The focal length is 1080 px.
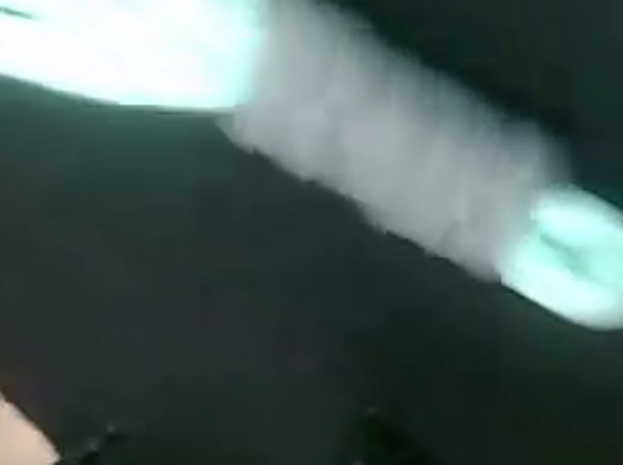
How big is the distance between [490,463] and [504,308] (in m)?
0.027

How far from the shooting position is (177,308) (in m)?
0.143

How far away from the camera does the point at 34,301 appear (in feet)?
0.483

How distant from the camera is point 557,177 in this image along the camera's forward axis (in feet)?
0.393

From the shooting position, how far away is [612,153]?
11.9 cm

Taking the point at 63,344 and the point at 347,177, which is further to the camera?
the point at 63,344

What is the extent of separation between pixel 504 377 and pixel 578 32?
1.82 inches

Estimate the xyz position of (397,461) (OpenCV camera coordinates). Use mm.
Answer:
(10, 26, 123)

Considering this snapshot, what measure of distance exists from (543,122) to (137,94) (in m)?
0.044

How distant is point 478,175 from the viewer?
0.388 ft

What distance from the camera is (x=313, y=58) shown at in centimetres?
11.5

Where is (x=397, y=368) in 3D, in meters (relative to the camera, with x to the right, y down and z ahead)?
(0.011, 0.018, 0.141)

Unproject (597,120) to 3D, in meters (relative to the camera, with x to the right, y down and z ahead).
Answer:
(0.030, -0.012, 0.117)

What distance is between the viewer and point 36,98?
128 millimetres

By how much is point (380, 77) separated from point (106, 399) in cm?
6.8

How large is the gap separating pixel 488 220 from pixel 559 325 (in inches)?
0.81

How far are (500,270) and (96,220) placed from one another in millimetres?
51

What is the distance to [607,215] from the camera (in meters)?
0.120

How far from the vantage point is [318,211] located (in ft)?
0.427
